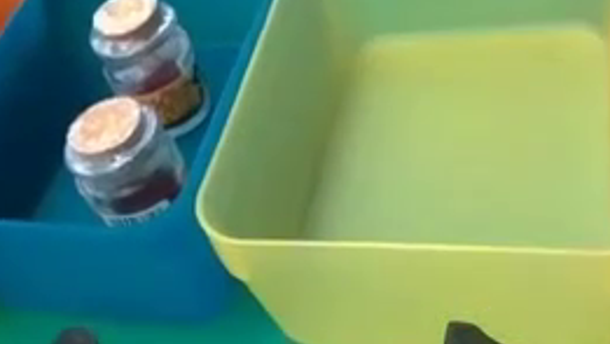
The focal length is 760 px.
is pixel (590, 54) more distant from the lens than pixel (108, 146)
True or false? true
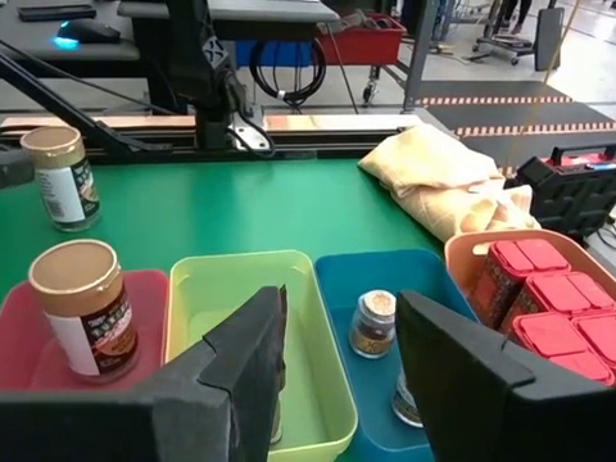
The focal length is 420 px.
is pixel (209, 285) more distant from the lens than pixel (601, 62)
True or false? false
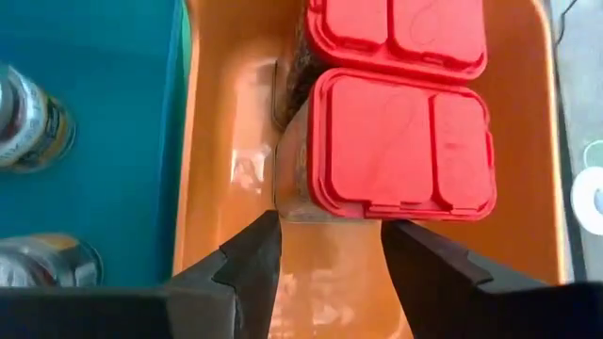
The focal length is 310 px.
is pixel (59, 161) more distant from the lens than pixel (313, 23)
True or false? true
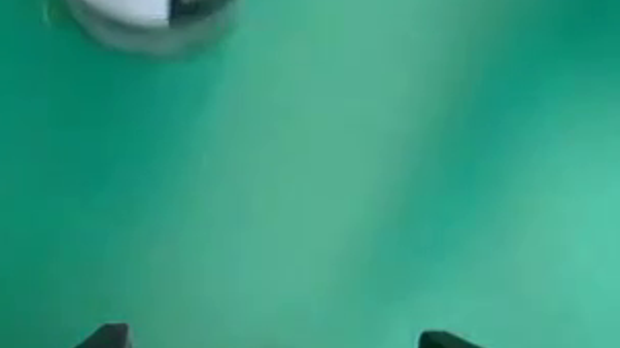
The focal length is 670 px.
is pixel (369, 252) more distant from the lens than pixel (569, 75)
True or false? false
